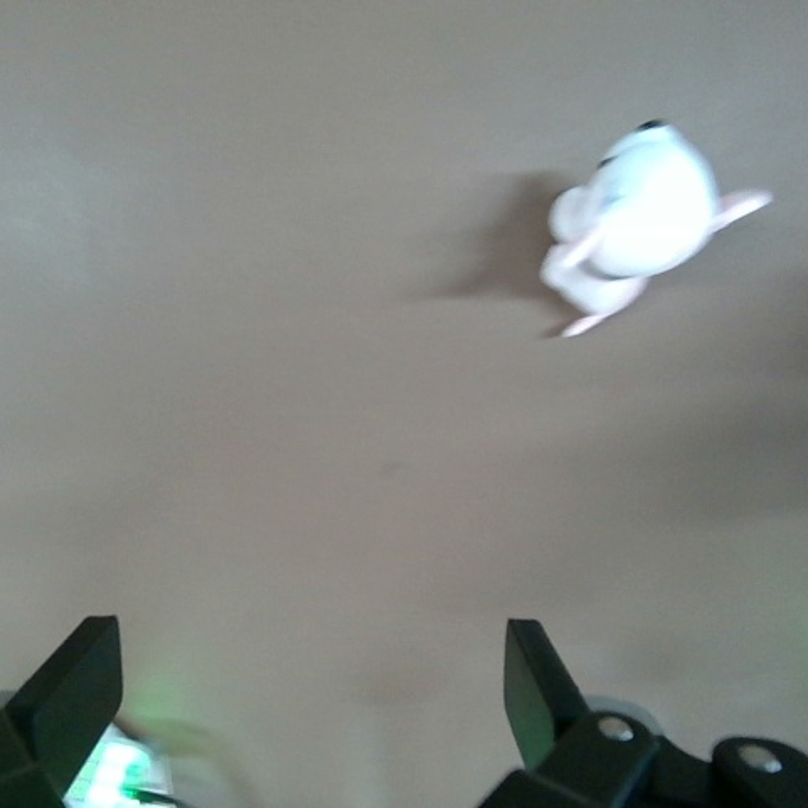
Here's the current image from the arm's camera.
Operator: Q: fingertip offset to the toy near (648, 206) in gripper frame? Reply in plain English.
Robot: For the tool tip to get to the toy near (648, 206), move it 8.9 in right, 7.2 in up and 12.9 in forward.
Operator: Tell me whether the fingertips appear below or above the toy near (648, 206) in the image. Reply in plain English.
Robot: In the image, the fingertips are below the toy near (648, 206).
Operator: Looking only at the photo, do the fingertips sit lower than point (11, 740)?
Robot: No.
